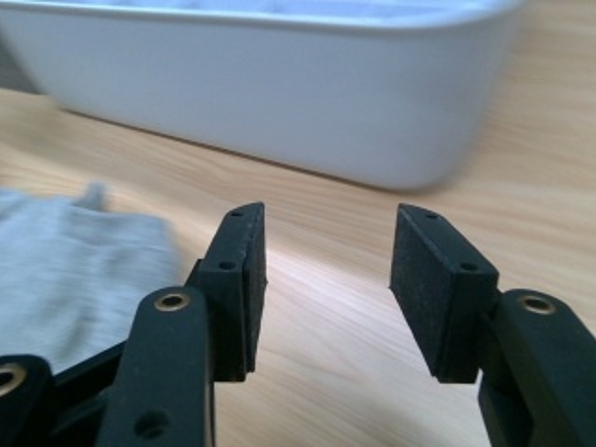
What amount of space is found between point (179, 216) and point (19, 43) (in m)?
0.162

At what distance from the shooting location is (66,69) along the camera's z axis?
241mm

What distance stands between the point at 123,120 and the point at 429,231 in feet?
0.738

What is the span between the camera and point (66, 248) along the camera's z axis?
17.6cm

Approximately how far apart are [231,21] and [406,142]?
0.081 m

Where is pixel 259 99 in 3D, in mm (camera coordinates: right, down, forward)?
(-17, -54, 176)

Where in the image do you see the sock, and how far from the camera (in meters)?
(23, 270), 0.172 meters

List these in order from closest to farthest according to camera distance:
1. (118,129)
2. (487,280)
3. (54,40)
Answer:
1. (487,280)
2. (54,40)
3. (118,129)

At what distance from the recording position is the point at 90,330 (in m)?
0.152

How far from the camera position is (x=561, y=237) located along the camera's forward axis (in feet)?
0.517

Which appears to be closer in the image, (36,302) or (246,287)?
(246,287)

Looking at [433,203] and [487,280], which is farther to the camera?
[433,203]

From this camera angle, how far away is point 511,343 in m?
0.065

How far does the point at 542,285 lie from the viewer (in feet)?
0.477

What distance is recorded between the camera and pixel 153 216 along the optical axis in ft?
0.646

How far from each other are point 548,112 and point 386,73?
12.7cm

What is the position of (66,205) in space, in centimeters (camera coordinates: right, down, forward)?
(-11.5, -0.9, 19.9)

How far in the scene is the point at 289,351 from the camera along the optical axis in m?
0.143
